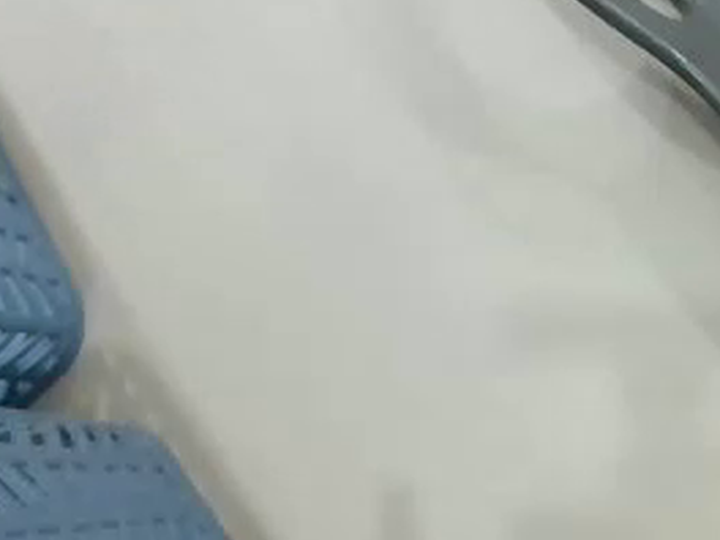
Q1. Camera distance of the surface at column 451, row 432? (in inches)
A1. It's about 9.8 in away.

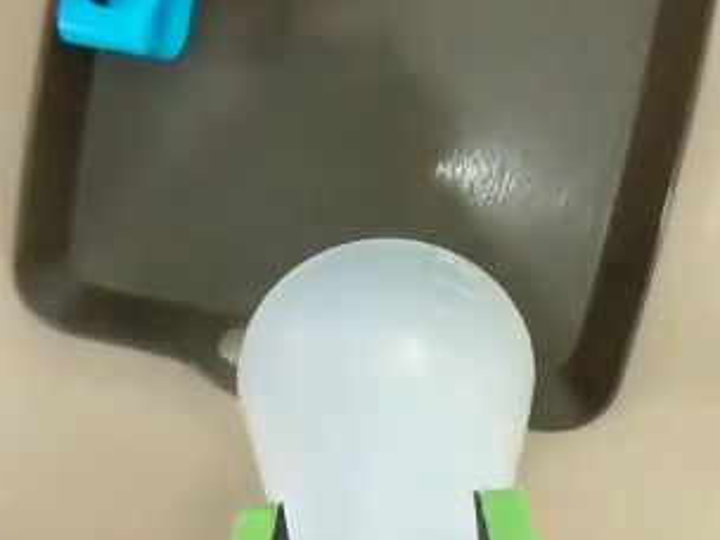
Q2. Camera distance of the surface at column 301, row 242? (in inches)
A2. It's about 15.7 in away.

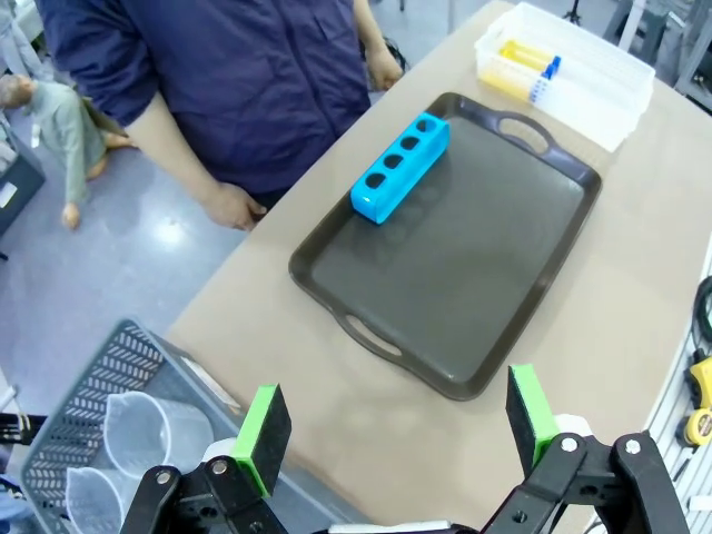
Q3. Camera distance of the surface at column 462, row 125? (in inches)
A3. It's about 23.4 in away.

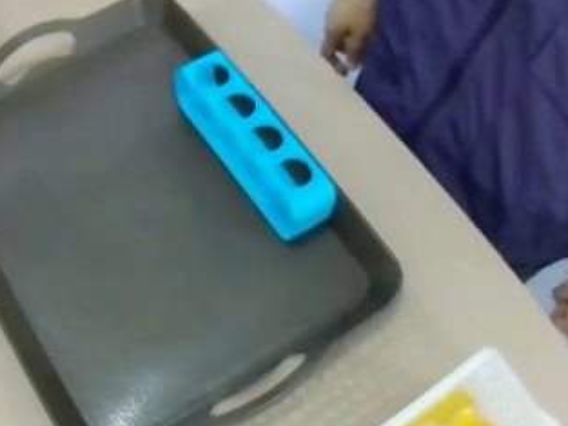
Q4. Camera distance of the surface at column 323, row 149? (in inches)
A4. It's about 23.1 in away.

